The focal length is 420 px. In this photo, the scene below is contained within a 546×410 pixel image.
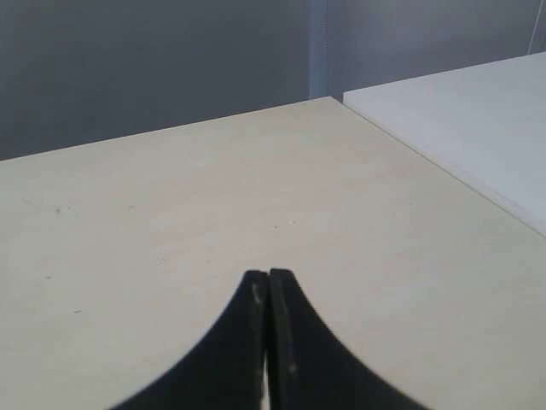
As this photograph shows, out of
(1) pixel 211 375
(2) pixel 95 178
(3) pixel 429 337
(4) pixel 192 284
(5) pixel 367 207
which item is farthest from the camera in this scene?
(2) pixel 95 178

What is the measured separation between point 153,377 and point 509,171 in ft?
1.377

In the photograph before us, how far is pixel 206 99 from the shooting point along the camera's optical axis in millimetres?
863

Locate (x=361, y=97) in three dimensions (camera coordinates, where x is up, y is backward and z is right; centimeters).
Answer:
(14.4, -68.4, 14.6)

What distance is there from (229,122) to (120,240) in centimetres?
28.0

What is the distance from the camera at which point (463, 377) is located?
0.281 meters

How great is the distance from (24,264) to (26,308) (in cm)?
6.5

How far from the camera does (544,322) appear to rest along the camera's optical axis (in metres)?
0.312

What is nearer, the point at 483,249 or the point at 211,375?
the point at 211,375

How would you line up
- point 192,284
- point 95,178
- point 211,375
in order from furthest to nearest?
point 95,178
point 192,284
point 211,375

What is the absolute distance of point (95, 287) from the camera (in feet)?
1.242

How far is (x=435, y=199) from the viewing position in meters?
0.447

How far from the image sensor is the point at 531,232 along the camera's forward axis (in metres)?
0.393

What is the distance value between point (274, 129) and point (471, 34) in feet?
1.940

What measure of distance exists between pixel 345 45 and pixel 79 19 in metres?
0.524

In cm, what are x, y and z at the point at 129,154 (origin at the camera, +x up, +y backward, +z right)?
(4.5, -58.9, -19.8)

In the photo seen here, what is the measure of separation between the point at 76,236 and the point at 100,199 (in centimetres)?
6.5

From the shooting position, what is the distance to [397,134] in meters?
0.579

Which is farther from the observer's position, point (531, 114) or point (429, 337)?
point (531, 114)

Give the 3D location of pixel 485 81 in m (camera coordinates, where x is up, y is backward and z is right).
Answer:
(0.172, -0.696, 0.351)

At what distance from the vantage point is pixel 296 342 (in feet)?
0.259

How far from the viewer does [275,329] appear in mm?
88

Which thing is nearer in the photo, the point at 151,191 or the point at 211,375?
the point at 211,375
